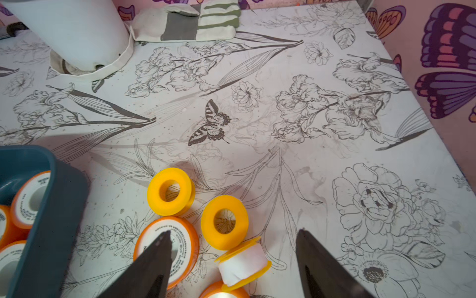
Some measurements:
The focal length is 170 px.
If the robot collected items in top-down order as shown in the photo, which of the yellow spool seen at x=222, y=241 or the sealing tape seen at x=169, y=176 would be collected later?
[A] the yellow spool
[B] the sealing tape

[A] the yellow spool

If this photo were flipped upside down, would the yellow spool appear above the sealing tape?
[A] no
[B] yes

[B] yes

